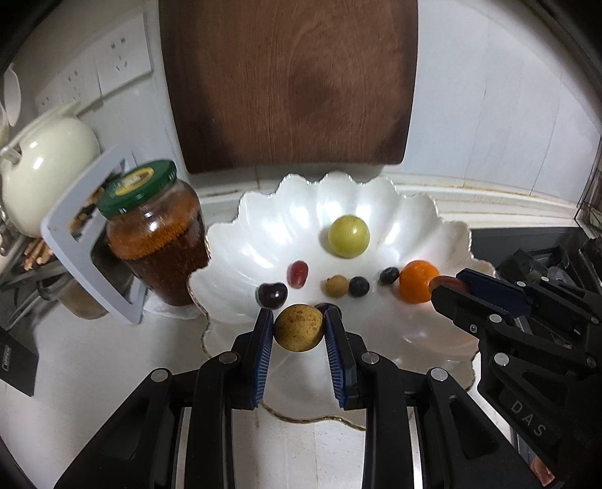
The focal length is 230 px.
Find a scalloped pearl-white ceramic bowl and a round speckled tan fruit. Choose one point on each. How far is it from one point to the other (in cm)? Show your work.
Scalloped pearl-white ceramic bowl: pixel (263, 211), depth: about 26.3 cm
Round speckled tan fruit: pixel (299, 327), depth: about 10.8 cm
Gap across the image: about 9.5 cm
Depth gap = 26.3 - 10.8 = 15.5 cm
Distance = sqrt(gap across the image^2 + depth gap^2) = sqrt(9.5^2 + 15.5^2) = 18.2 cm
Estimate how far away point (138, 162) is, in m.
0.252
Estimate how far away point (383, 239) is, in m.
0.282
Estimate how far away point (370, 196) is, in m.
0.287
